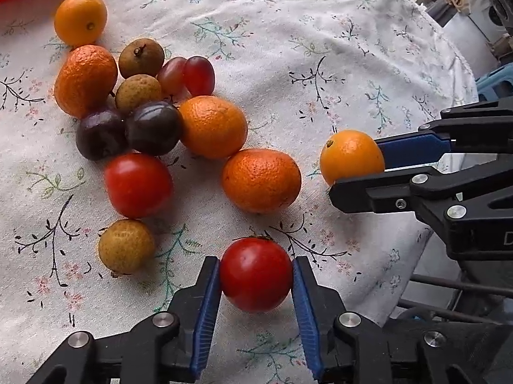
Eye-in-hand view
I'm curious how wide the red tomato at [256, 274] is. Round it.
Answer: 3cm
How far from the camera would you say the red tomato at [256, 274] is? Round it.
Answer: 11cm
